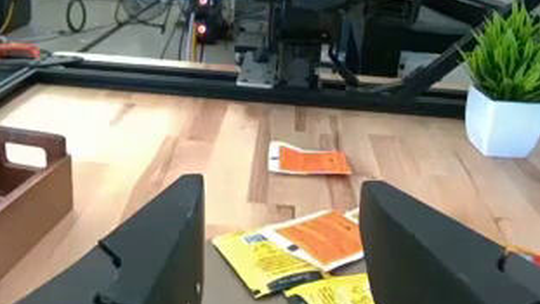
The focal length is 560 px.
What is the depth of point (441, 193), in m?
0.504
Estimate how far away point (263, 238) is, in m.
0.411
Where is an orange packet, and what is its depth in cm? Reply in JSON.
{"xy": [294, 160], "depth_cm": 54.9}
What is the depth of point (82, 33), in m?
3.499
